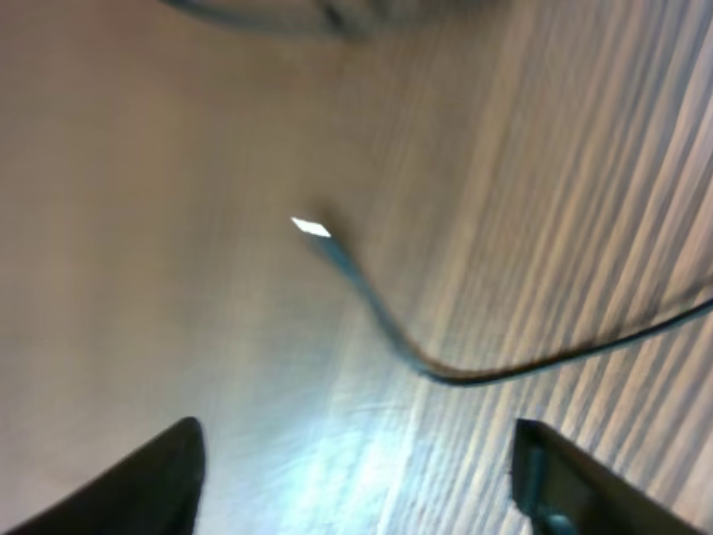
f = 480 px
Operator: What distance is there between the point at (248, 232) and the point at (502, 436)?
[a] 9 centimetres
[b] 13 centimetres
Robot: [b]
Operator: Pick the farther one: the point at (211, 397) or the point at (369, 92).
[a] the point at (211, 397)
[b] the point at (369, 92)
Robot: [a]
Operator: In this image, is the point at (569, 327) over 40 centimetres away from the camera?
[a] Yes
[b] No
Robot: [b]
